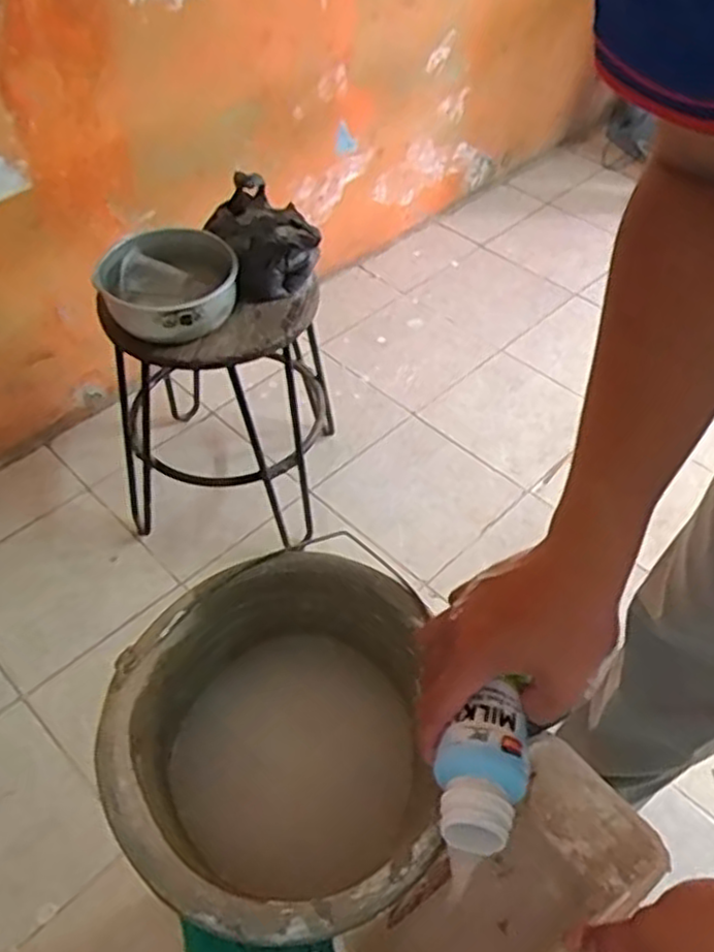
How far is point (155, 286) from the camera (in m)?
1.03
